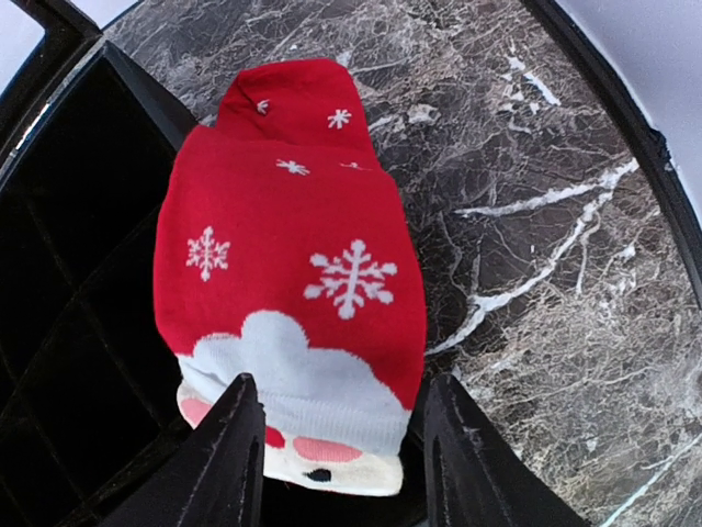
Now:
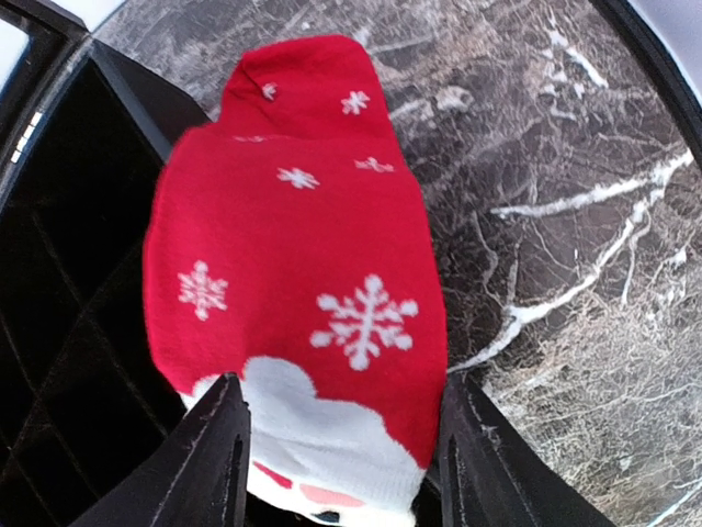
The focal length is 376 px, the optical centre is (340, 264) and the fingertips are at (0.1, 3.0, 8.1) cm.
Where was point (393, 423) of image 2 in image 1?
[379, 369]
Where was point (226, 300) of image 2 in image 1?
[228, 259]
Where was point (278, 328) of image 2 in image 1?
[274, 284]
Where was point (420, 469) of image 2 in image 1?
[406, 410]
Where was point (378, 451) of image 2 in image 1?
[368, 397]
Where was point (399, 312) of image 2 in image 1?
[381, 270]
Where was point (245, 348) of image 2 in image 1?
[243, 305]
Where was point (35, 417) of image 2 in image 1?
[13, 408]
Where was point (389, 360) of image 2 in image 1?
[373, 311]
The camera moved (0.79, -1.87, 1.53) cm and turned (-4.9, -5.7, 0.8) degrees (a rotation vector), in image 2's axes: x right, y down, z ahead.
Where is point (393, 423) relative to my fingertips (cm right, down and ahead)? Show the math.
In image 1: (379, 369)
Lens distortion: too large to triangulate
Depth by eye ~ 8.3 cm
Right of the camera ~ 1.3 cm
Down from the camera ~ 3.8 cm
Offset = (right, down, depth) - fingertips = (1.3, 3.8, 8.3) - (0.1, 3.0, 8.1) = (1.2, 0.8, 0.2) cm
Is that point where the fingertips would close? yes
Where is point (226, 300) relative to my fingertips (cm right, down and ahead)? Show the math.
In image 1: (228, 259)
Lens distortion: small
Corrected for the turn = (228, 259) rotated by (4.9, 5.7, -0.8) degrees = (267, 228)
Parallax in y = 228 - 300 = -72 px
Pixels from centre = 228 - 264 = -36 px
Depth = (focal length * move down - pixels from centre * move ahead) / parallax = (376 * (-1.87) - (-36) * 1.53) / (-72) = (-703.12 - (-55.08)) / (-72) = -648.04 / (-72) = 9.0 cm
Right of the camera = (x - centre x) * depth / focal length = (226 - 340) * 9.0 / 376 = -2.7 cm
Down from the camera = (y - centre y) * depth / focal length = (300 - 264) * 9.0 / 376 = 0.9 cm
Offset = (right, down, depth) - fingertips = (-2.7, 0.9, 9.0) - (0.1, 3.0, 8.1) = (-2.8, -2.1, 0.9) cm
Is that point where the fingertips would close? no
